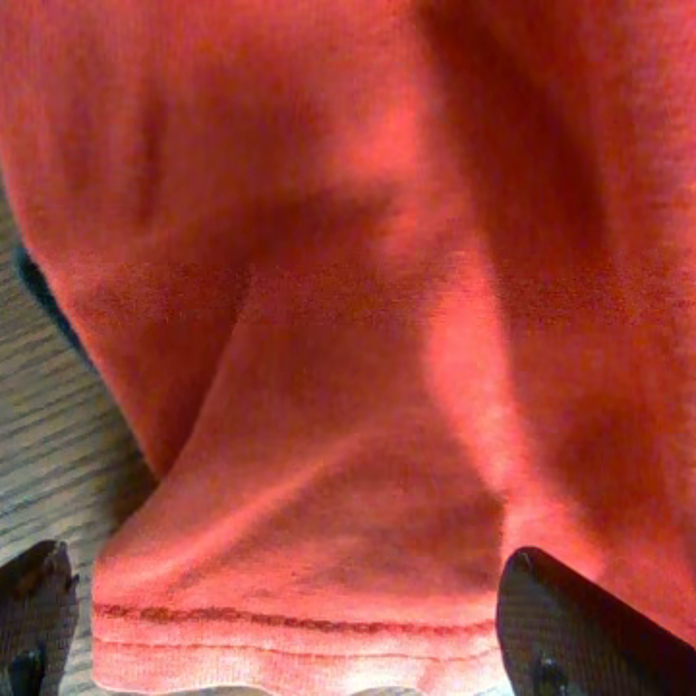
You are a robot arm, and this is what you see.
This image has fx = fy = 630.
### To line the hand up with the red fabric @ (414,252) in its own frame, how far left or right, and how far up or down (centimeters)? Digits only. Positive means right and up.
(1.7, 4.8)

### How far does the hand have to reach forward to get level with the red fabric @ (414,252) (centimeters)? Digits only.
1.0

